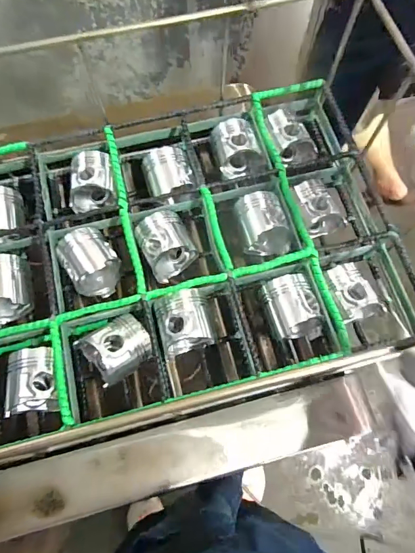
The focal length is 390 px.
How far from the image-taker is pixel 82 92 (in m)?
1.12

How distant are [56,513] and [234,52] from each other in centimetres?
128.0

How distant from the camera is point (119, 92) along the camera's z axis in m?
1.17

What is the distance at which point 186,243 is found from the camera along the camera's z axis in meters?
0.63

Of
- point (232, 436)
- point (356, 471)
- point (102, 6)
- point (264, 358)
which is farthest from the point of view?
point (356, 471)

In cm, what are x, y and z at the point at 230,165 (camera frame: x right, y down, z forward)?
(4.3, -20.4, 72.1)

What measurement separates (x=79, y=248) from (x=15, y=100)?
0.63 m

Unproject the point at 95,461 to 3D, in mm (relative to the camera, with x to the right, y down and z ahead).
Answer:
(-156, 258, 544)

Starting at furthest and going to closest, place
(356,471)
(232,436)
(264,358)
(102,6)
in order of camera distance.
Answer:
(356,471), (102,6), (264,358), (232,436)

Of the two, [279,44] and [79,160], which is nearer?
[79,160]

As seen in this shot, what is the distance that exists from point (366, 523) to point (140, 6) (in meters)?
1.58

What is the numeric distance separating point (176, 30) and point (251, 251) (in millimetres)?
860

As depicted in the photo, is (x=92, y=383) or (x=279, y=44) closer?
(x=92, y=383)

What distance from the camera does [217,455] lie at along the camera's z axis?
0.55 m

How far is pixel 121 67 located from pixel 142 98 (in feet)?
0.34

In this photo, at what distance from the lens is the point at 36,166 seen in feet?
2.15

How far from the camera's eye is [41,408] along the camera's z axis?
590mm

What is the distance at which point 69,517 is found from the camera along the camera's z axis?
0.52 m

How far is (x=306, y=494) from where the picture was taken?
3.833 ft

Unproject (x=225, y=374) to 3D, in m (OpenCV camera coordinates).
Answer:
(0.030, 0.160, 0.640)

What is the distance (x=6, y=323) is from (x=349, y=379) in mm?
542

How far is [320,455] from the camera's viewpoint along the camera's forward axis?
47.37 inches

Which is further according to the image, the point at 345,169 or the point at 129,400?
the point at 345,169
